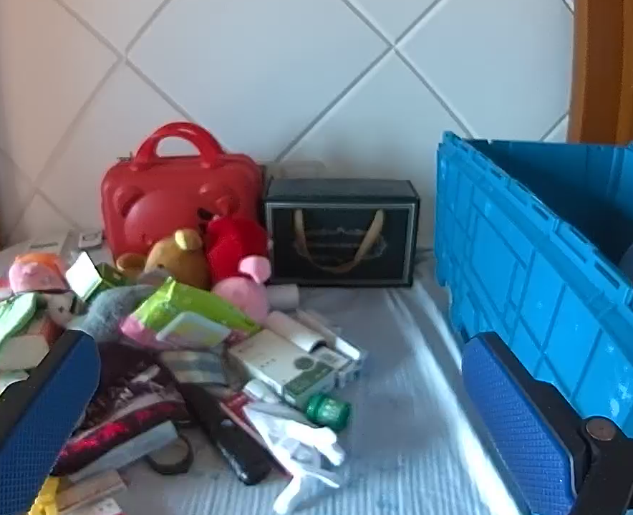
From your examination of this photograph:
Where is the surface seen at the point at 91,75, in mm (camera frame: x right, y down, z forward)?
(-513, -407, 854)

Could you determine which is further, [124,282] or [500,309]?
[124,282]

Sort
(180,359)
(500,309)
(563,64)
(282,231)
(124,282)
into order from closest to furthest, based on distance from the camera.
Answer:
(500,309), (180,359), (124,282), (282,231), (563,64)

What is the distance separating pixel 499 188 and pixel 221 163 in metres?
0.47

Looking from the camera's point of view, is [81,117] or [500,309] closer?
[500,309]

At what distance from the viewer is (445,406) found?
553mm

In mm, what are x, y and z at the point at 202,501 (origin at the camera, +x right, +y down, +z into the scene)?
(-119, 274, 428)

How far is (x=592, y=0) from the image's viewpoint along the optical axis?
70.5 centimetres

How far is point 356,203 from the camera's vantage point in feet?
2.48

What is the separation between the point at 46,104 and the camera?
2.869 feet

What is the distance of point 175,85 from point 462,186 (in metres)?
0.66

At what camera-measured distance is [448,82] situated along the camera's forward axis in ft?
2.95

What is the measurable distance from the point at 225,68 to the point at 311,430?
743mm

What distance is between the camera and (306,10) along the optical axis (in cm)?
82.1

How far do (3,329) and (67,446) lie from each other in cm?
21.6

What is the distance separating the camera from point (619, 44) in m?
0.75

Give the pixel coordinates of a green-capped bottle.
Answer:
(328, 411)

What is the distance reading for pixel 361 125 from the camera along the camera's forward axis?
94.0cm

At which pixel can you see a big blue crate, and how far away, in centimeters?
(577,289), 28.2 centimeters
